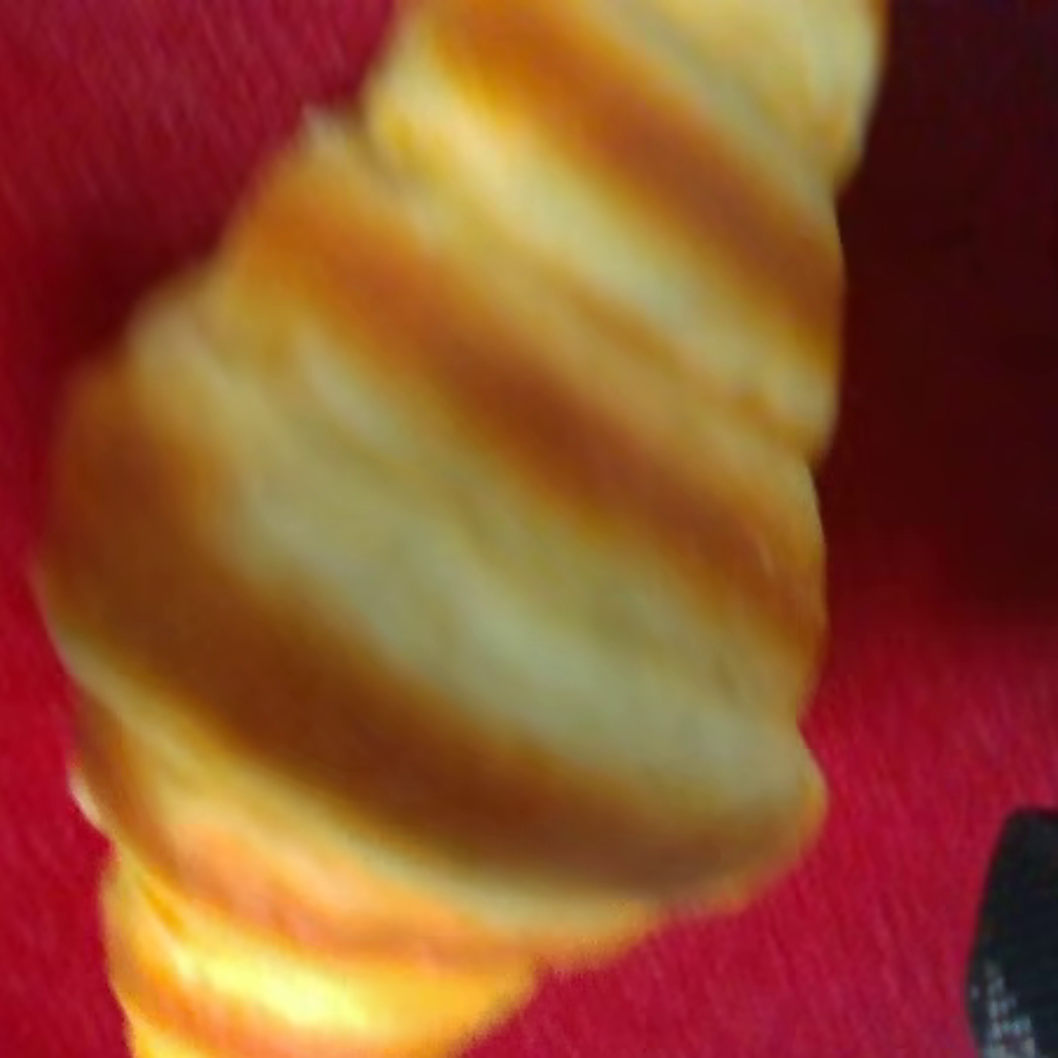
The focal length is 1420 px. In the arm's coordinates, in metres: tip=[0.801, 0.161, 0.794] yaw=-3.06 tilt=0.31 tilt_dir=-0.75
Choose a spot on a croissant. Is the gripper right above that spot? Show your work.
Croissant: pixel (464, 588)
Going straight down, the gripper lands at: (470, 747)
Gap right in the image ≈ 0.005 m
Gap up in the image ≈ 0.028 m
Image right, in the arm's axes = (cos(yaw), sin(yaw)) = (cos(-3.06), sin(-3.06)) = (-0.997, -0.082)
Image up, in the arm's axes = (-sin(yaw), cos(yaw)) = (0.082, -0.997)
Move = gap right × image right + gap up × image up = 0.005 × (-0.997, -0.082) + 0.028 × (0.082, -0.997) = (-0.003, -0.028) m
Target = tip + move = (0.801, 0.161) + (-0.003, -0.028) = (0.798, 0.133) m
Distance to move = √((-0.003)² + (-0.028)²) = 0.028 m
Lined up (within 0.02 m)? 0.028 ≥ 0.02, so no
